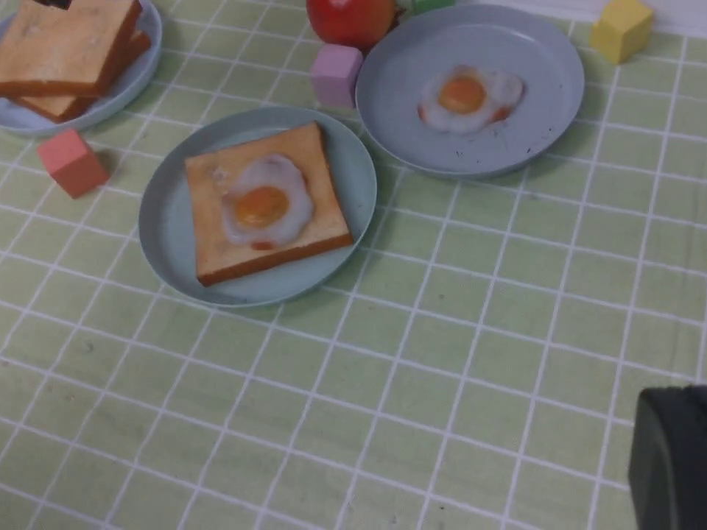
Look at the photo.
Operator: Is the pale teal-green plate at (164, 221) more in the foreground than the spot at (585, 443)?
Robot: no
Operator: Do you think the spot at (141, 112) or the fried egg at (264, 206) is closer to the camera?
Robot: The fried egg at (264, 206), by the look of it.
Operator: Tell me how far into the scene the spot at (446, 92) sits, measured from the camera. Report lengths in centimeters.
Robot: Maybe 56 centimeters.
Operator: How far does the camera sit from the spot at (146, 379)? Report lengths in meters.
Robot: Roughly 0.49 meters from the viewpoint.
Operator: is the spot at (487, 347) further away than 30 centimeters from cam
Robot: yes
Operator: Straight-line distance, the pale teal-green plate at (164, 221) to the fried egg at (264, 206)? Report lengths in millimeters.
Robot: Around 92 millimeters, point to point.
